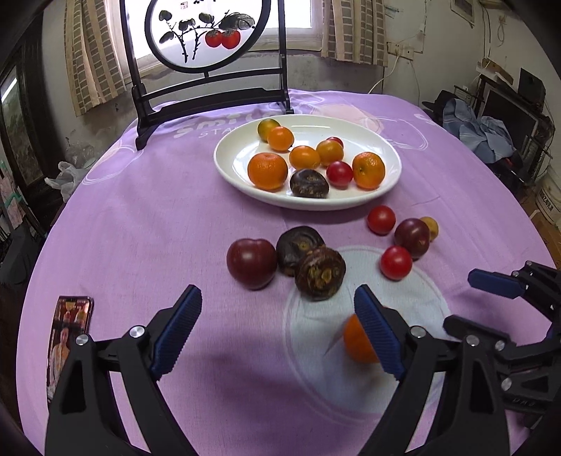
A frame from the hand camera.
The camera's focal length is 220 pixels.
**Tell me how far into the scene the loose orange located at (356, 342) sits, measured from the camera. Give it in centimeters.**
That's 12.3 centimeters.

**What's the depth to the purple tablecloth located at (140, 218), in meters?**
Estimated at 0.237 meters.

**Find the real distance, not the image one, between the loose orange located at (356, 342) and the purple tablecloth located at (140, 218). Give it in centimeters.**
Looks like 27.1 centimeters.

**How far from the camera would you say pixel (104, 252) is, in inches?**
I'd say 7.9 inches.

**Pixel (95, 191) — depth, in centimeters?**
Approximately 27.7 centimeters.

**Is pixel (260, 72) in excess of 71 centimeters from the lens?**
nope

